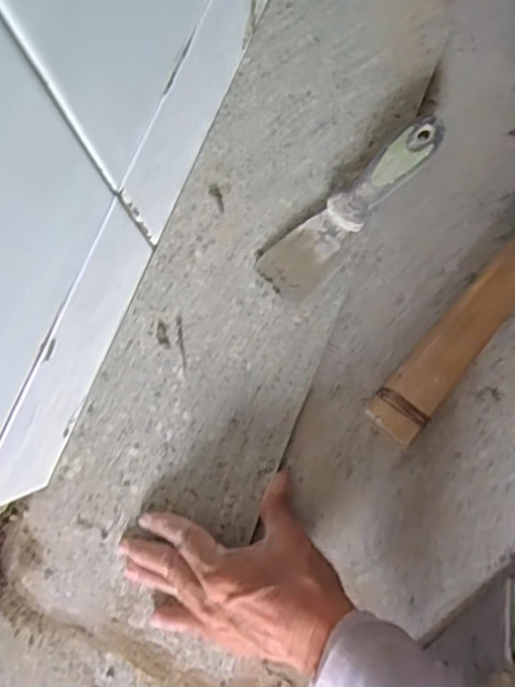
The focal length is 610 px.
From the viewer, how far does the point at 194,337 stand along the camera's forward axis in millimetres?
468

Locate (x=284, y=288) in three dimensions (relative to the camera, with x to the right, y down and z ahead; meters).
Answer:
(0.021, -0.044, 0.470)

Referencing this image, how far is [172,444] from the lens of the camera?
463 millimetres

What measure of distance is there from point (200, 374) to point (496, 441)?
0.232 meters

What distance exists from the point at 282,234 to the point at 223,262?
0.171 feet

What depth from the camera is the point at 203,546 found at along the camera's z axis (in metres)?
0.417

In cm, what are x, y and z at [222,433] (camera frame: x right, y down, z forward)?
(-2.7, 6.7, 46.4)

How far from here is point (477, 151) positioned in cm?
48.4

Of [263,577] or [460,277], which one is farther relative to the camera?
[460,277]

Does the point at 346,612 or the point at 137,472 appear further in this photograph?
the point at 137,472

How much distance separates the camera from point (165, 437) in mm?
463

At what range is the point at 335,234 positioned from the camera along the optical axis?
1.535 feet

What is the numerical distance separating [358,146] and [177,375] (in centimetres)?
23.1

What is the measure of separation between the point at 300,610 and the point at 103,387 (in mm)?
209

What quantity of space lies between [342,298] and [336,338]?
0.032m

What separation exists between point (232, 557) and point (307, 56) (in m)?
0.384

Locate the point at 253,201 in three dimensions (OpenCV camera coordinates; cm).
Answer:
(-0.3, -11.3, 47.6)

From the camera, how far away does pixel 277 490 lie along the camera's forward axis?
0.448m

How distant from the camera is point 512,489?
1.557 ft

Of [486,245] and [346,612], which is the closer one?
[346,612]

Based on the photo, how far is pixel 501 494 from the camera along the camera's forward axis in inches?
18.67
